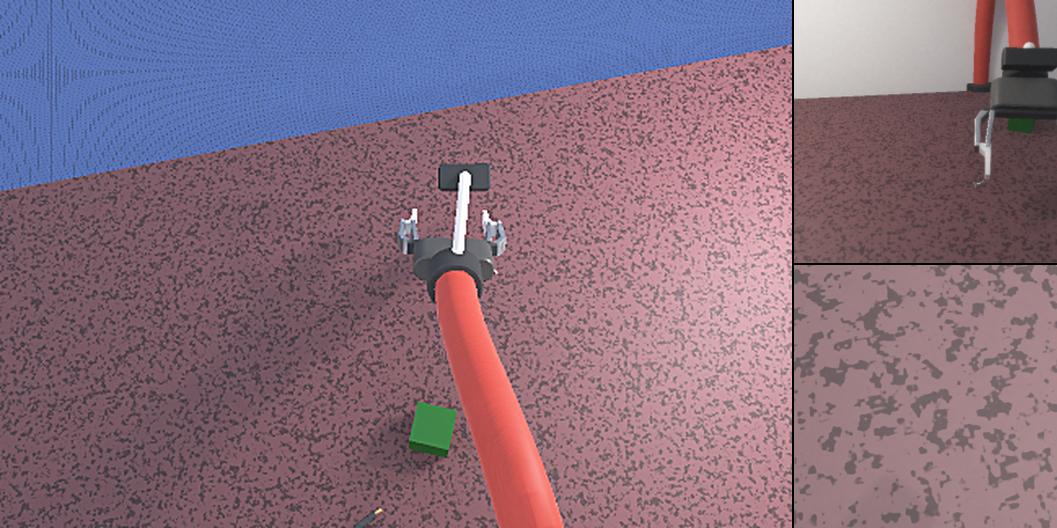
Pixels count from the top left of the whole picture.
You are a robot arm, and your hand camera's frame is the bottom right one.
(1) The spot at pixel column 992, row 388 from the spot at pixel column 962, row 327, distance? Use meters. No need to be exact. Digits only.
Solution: 0.03
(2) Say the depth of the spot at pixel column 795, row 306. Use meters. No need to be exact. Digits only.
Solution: 0.25
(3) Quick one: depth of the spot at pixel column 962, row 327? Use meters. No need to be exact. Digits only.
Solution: 0.24
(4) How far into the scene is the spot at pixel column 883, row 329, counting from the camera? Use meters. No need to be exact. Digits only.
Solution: 0.24
